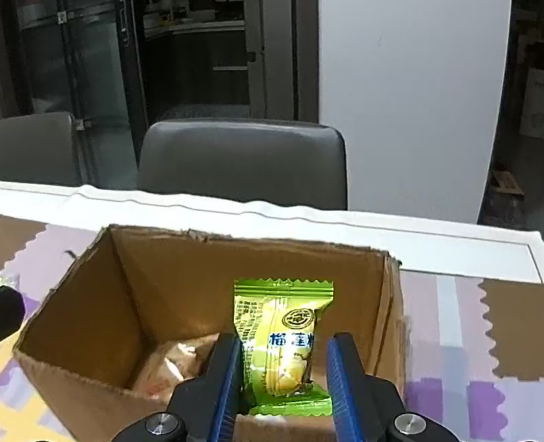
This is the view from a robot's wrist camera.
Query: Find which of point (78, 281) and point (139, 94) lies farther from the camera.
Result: Point (139, 94)
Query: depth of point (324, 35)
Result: 119.6cm
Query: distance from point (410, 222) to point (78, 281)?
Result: 47.3cm
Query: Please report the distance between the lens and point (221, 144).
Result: 70.1cm
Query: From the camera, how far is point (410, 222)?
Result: 60.1cm
